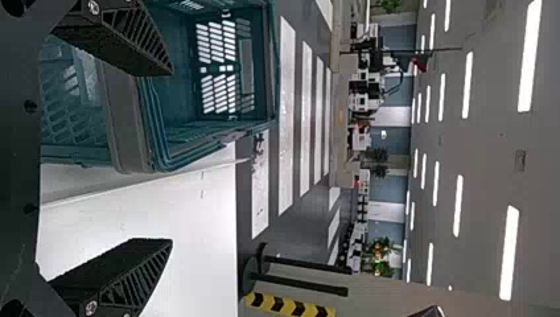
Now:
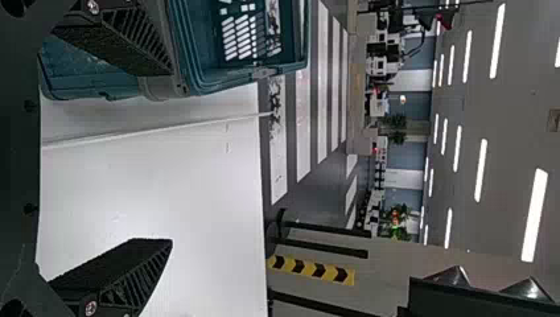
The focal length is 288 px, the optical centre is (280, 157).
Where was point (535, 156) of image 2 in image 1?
[505, 193]
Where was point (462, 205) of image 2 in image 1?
[442, 239]
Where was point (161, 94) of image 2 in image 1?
[131, 168]
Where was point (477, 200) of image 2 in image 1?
[456, 234]
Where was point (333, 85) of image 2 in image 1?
[316, 119]
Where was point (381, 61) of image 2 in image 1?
[362, 98]
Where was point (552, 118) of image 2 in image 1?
[519, 158]
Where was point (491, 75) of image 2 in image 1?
[464, 116]
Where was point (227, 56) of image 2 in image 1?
[205, 109]
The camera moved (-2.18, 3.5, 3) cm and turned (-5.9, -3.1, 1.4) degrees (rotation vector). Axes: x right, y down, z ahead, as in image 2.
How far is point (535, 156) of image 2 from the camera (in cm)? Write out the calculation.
Same point in image 1: (505, 193)
Lens distortion: small
With the camera's turn undone = (505, 193) rotated by (5.9, 3.1, -1.4) degrees = (530, 158)
Disparity in x = 530 - 535 = -5 px, too small to triangulate
Depth by eye ≈ 351.3 cm
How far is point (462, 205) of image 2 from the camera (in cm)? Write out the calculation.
Same point in image 1: (442, 239)
Lens distortion: small
With the camera's turn undone = (442, 239) rotated by (5.9, 3.1, -1.4) degrees = (461, 206)
Disparity in x = 461 - 462 = -1 px, too small to triangulate
Depth by eye ≈ 663.1 cm
